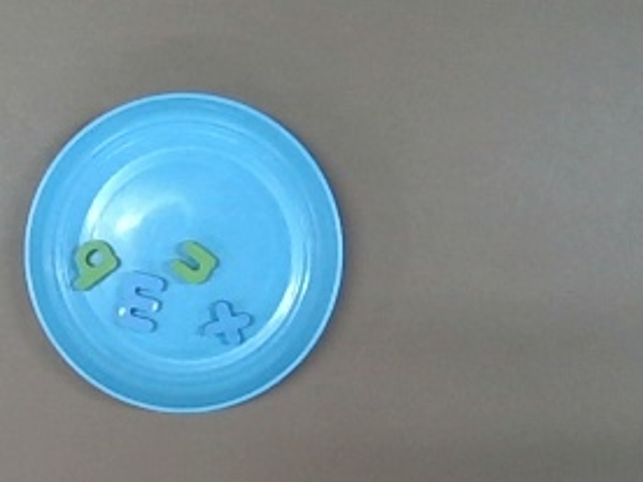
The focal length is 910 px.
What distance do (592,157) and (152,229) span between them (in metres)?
0.285

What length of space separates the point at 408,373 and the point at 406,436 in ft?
0.139

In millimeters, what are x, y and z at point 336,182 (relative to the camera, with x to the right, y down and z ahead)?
(8, -36, 601)

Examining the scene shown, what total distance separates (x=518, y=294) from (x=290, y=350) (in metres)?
0.155

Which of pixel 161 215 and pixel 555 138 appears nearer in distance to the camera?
pixel 161 215

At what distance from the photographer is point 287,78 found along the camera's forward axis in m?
0.597

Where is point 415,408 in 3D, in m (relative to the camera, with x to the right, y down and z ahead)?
(0.062, 0.112, 0.608)

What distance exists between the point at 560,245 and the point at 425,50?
0.153 m

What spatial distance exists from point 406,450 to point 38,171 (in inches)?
12.01

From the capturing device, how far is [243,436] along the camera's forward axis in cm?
59.3

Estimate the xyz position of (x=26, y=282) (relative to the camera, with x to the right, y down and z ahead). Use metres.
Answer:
(-0.184, 0.025, 0.549)

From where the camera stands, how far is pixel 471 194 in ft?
2.006

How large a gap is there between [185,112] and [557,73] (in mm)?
238

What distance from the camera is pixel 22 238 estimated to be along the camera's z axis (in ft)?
1.887

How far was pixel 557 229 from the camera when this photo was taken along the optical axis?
61.8 centimetres

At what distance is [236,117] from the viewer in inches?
22.50

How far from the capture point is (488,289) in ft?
2.011

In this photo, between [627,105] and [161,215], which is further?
[627,105]

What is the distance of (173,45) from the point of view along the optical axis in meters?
0.587

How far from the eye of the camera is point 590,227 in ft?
2.037

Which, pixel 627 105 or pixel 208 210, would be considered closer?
pixel 208 210
